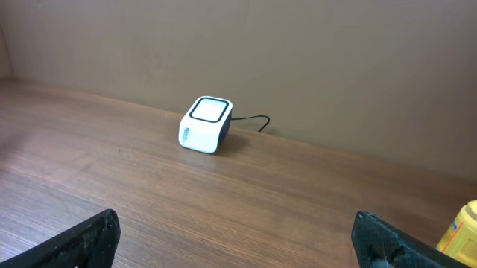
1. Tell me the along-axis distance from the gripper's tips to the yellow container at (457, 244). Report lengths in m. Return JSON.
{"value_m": 0.15}
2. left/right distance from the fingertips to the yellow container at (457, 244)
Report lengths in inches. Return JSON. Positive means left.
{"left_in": -11}
